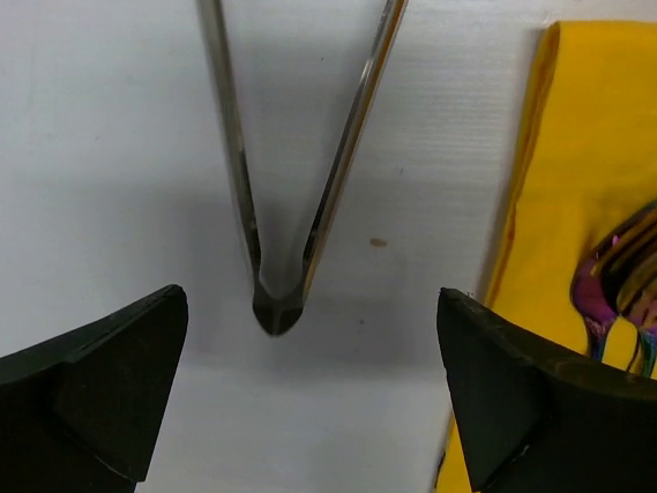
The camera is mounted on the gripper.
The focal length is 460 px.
How far does the spot at (x=247, y=87) lie from the point of view of this shot? Reply in plain English. Answer: It's roughly 0.150 m from the lens.
How far does the spot at (x=356, y=277) lie from the point of view of this shot? Reply in plain English. Answer: It's roughly 0.182 m from the lens.
How far does the spot at (x=547, y=59) lie from the point of view of this shot? Reply in plain English. Answer: It's roughly 0.135 m from the lens.
How far does the spot at (x=588, y=412) lie from the point of view of this shot? Reply in plain English. Answer: It's roughly 0.062 m from the lens.
How far does the spot at (x=610, y=372) lie from the point of view of this shot? Reply in plain English. Answer: It's roughly 0.080 m from the lens.
